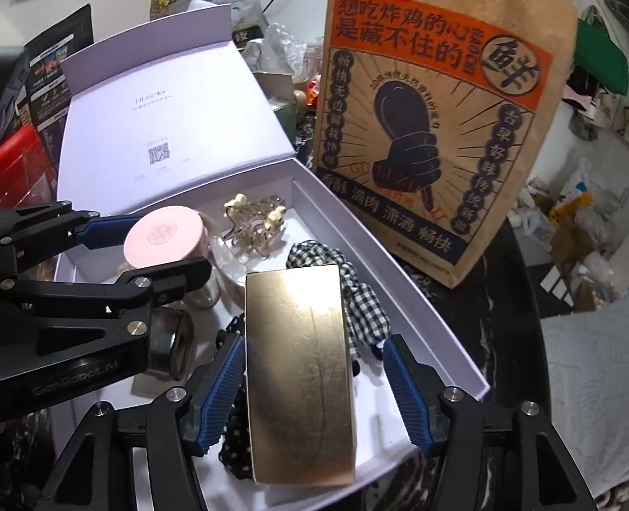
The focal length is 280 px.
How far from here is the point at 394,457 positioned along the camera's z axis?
9.3cm

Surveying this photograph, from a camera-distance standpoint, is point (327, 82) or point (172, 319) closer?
point (172, 319)

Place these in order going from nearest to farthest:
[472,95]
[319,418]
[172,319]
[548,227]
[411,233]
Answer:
[319,418], [472,95], [172,319], [411,233], [548,227]

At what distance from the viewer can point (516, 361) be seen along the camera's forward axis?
166 millimetres

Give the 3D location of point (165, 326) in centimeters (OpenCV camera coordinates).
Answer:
(-9.2, 4.3, 14.9)

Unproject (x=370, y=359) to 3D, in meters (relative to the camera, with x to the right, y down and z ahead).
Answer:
(0.037, 0.068, 0.170)

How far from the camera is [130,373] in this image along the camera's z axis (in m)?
0.075

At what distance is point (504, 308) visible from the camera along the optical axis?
0.653 ft

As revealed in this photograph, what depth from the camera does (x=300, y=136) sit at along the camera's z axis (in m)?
0.377

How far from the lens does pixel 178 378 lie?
0.478 ft

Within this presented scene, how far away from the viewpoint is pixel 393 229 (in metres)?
0.215

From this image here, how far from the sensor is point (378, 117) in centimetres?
17.0

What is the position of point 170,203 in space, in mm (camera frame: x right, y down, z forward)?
(-114, -42, 198)

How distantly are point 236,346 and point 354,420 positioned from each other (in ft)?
0.193

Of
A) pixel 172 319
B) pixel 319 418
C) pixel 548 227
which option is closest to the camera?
pixel 319 418

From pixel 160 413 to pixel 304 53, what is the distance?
0.433m

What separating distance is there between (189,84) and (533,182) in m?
2.047

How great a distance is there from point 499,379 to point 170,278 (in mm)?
225

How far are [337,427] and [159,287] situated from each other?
9.6 centimetres

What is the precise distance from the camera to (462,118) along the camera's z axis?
5.22 inches

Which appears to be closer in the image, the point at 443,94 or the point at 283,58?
the point at 443,94

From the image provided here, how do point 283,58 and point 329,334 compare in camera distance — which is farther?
point 283,58

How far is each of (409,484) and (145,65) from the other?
46.9 centimetres
